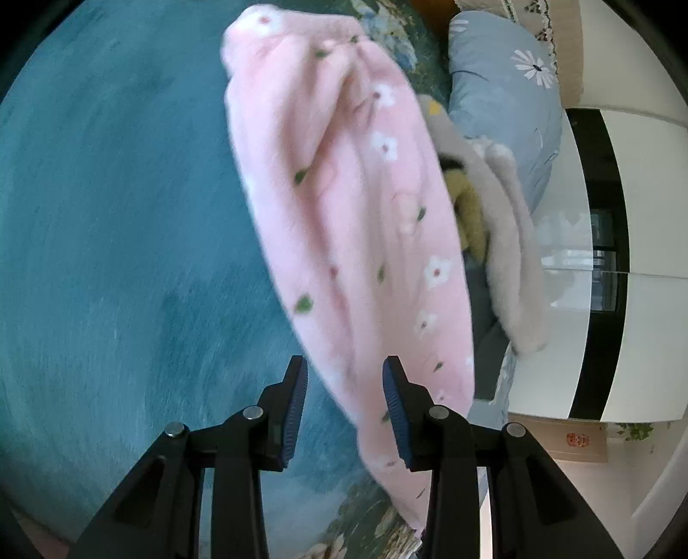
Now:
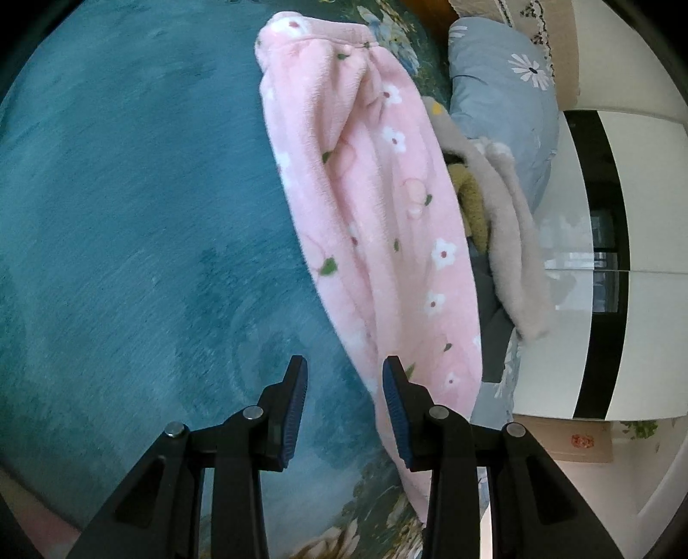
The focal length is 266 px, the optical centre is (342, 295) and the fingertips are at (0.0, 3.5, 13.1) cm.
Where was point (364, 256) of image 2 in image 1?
[343, 289]
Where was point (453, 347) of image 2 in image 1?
[444, 366]
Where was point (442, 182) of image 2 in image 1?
[438, 193]
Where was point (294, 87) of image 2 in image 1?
[260, 96]
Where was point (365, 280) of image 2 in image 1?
[344, 316]
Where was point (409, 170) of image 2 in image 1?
[401, 181]
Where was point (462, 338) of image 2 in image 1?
[454, 357]
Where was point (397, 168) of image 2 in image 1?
[387, 180]
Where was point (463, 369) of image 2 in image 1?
[454, 387]
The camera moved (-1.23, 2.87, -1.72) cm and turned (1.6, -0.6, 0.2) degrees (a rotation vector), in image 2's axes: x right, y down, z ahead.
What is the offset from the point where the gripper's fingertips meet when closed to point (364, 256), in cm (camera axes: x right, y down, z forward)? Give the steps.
In image 1: (343, 289)
Lens distortion: small
With the camera's turn undone = (343, 289) rotated by (-1.6, 0.6, -0.2) degrees = (346, 296)
Shift in y = 296 - 256 = 40 px
Pixels from centre = 296 - 295 = 1 px
Depth = (focal length * move down - pixels from centre * move ahead) / shift = (266 * 2.87 - 1 * (-1.72)) / 40 = (763.42 - (-1.72)) / 40 = 765.14 / 40 = 19.1 cm
Right of the camera = (x - centre x) * depth / focal length = (364 - 342) * 19.1 / 266 = 1.6 cm
Down from the camera = (y - centre y) * depth / focal length = (256 - 295) * 19.1 / 266 = -2.8 cm
From the fingertips = (right, down, depth) - fingertips = (1.6, -2.8, 19.1) - (0.0, 3.5, 13.1) = (1.6, -6.3, 6.0) cm
Between the fingers? no
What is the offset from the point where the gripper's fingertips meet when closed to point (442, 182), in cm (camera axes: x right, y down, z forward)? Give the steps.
In image 1: (438, 193)
Lens distortion: too large to triangulate
Depth ≈ 25.3 cm
Right of the camera ≈ 10.7 cm
Down from the camera ≈ -12.1 cm
From the fingertips = (right, down, depth) - fingertips = (10.7, -12.1, 25.3) - (0.0, 3.5, 13.1) = (10.7, -15.6, 12.2) cm
Between the fingers? no
